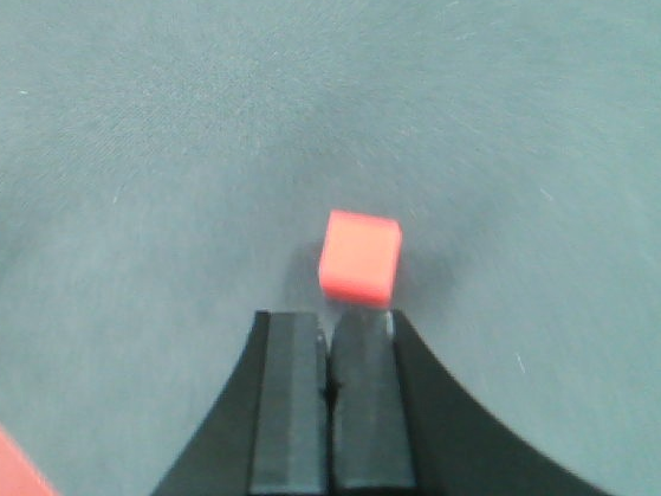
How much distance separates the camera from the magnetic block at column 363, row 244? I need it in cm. 28.5 centimetres
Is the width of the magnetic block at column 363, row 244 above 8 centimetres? no
